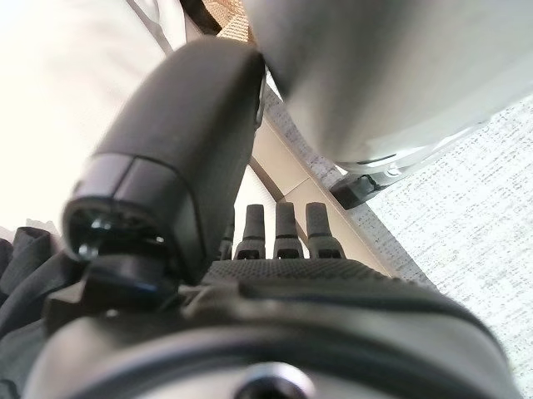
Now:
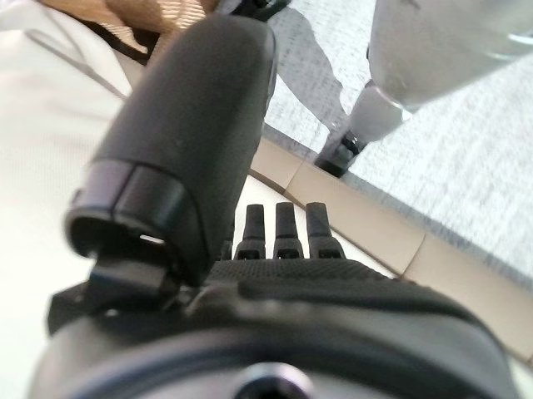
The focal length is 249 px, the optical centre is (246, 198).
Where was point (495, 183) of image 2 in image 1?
[509, 270]
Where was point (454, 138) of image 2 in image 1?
[486, 209]
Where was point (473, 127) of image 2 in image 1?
[511, 206]
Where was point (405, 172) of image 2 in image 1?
[421, 224]
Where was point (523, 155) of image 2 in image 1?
out of view
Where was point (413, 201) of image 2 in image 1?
[417, 255]
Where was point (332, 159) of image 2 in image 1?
[353, 186]
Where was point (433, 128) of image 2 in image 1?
[468, 191]
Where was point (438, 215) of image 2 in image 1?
[437, 279]
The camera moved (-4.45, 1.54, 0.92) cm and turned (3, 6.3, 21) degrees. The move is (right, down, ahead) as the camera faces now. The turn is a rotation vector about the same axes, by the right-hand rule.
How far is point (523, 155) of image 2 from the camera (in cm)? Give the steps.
Same point in image 1: out of view, so can't triangulate
Depth ≈ 51.4 cm
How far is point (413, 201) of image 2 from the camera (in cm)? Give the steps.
Same point in image 1: (417, 255)
Lens distortion: small
Without the rotation = (417, 255) rotated by (-3, -6.3, -21) degrees = (391, 208)
Shift in x = 391 - 413 = -22 px
Pixels from centre = 391 - 246 = 145 px
Depth = (focal length * move right - pixels from centre * move ahead) / shift = (249 * (-4.45) - 145 * 0.92) / (-22) = (-1108.05 - 133.4) / (-22) = -1241.45 / (-22) = 56.4 cm
